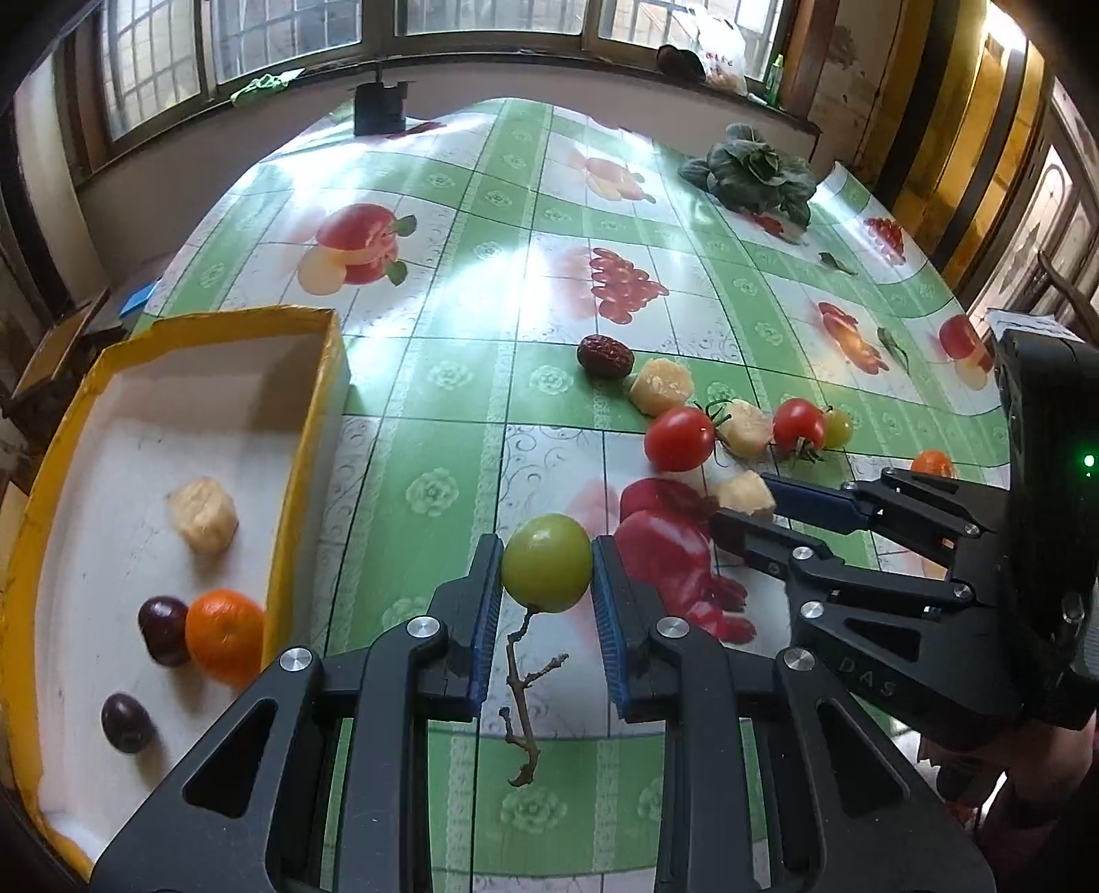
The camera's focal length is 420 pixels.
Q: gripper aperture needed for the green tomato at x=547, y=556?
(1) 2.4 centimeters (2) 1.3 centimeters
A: 1
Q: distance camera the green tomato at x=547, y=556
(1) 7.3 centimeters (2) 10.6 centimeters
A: 2
